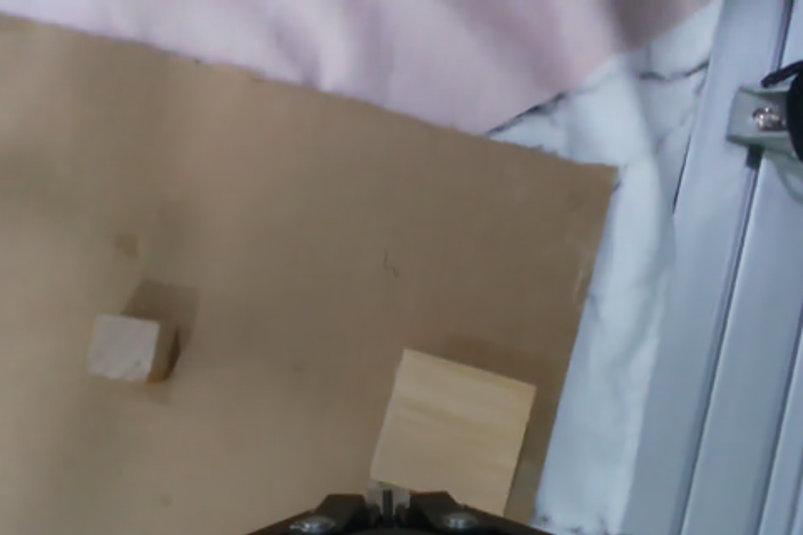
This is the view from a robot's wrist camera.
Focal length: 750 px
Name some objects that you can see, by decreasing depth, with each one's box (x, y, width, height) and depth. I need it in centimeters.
small wooden cube: [89, 314, 87, 69]; 36.4 cm
light wooden square block: [371, 349, 164, 166]; 33.6 cm

